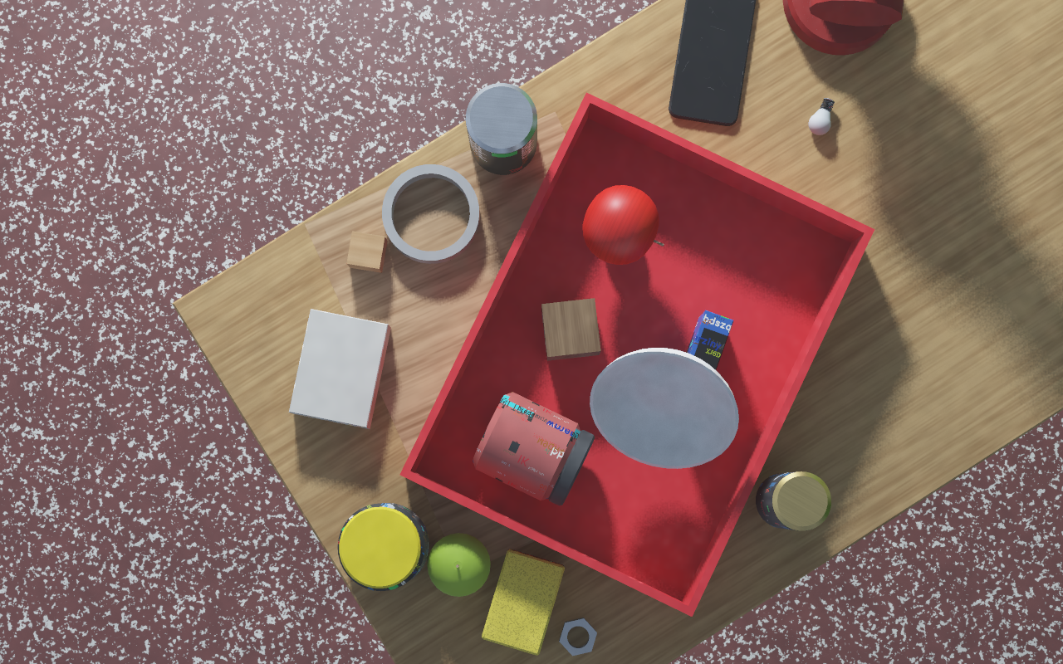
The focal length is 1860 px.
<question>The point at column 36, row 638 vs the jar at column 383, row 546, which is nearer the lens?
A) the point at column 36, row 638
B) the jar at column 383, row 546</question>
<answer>B</answer>
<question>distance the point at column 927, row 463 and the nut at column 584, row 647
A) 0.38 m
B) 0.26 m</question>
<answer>A</answer>
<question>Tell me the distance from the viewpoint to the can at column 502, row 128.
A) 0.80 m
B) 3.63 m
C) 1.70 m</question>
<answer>C</answer>
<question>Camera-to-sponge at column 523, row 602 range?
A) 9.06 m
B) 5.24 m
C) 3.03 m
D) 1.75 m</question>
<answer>D</answer>
